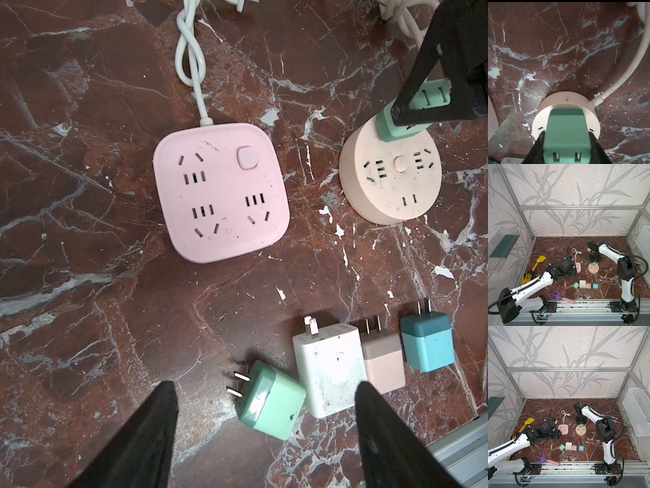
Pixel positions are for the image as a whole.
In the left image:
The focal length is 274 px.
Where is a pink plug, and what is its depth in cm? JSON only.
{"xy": [383, 362], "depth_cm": 24.4}
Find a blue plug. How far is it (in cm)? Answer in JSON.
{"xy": [428, 342], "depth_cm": 25.9}
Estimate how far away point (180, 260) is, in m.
0.231
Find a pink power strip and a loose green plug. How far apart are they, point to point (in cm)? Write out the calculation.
Pink power strip: at (221, 193), depth ≈ 21.4 cm
Loose green plug: at (271, 401), depth ≈ 21.4 cm
Gap across the image ≈ 15.7 cm
Depth gap = 21.4 - 21.4 = 0.0 cm
Distance = √(gap across the image² + depth gap²) = √(15.7² + 0.0²) = 15.7 cm
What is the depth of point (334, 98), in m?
0.286
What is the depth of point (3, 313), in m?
0.196
